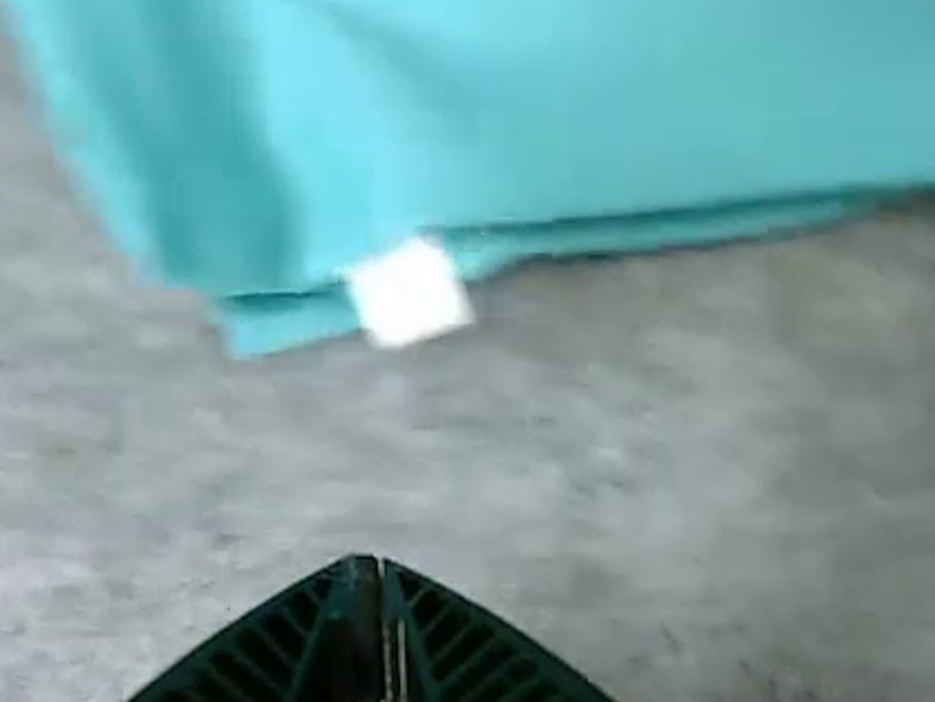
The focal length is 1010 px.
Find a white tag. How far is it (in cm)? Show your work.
Location: (408, 293)
Endpoints: (357, 313), (457, 274)
Size in the image = sqrt((457 - 357)**2 + (313 - 274)**2) = 107 px
Physical size ~ 1.7 cm
Distance from the camera = focal length * physical size / size in the image = 1010 * 1.7 / 107 = 16.0 cm
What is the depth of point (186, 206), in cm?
14.0
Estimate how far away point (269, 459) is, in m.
0.180
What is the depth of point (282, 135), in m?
0.145
